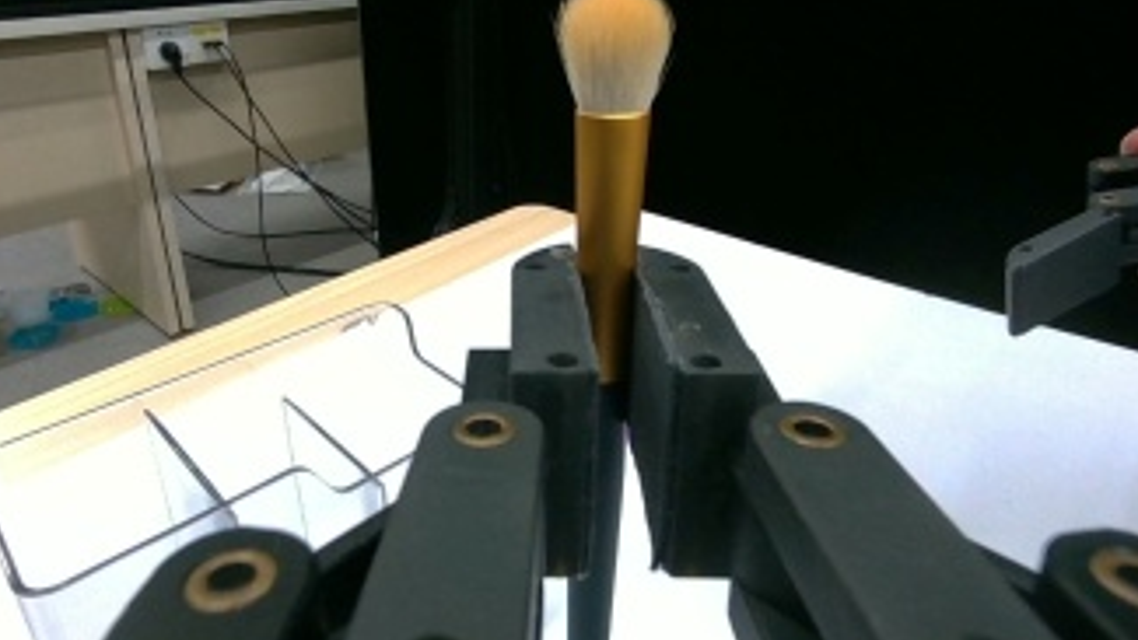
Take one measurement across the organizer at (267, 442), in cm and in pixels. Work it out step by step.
True size ≈ 13.0 cm
Edges: (4, 574), (450, 378)
Size in pixels = √((450 - 4)² + (574 - 378)²) = 487 px
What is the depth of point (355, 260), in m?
2.002
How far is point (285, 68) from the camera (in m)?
1.634
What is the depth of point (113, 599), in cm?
16.3
